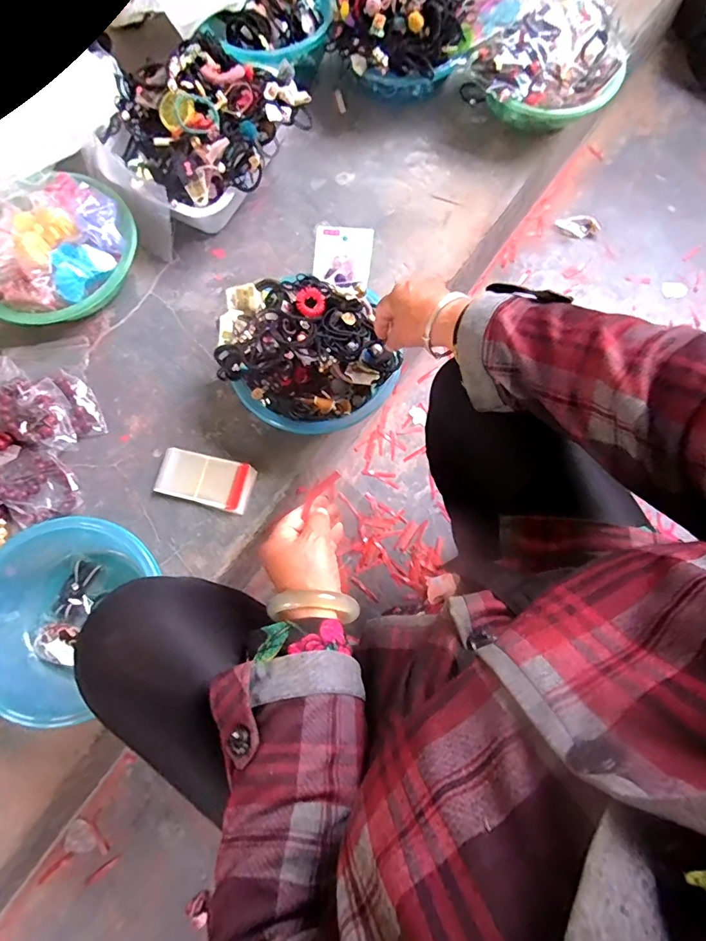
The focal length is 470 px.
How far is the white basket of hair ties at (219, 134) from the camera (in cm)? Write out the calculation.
Edge pixels: (107, 127), (307, 127)
Real size: about 30.4 cm
Apparent size = 307 - 107 = 200 px
Distance = focal length * real size / apparent size = 470 * 30.4 / 200 = 71.4 cm
